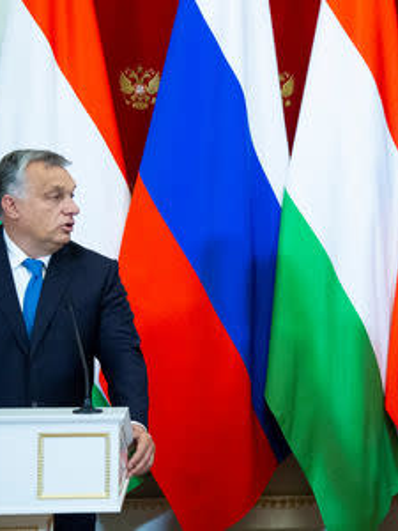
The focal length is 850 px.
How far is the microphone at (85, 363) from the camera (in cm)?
179.2
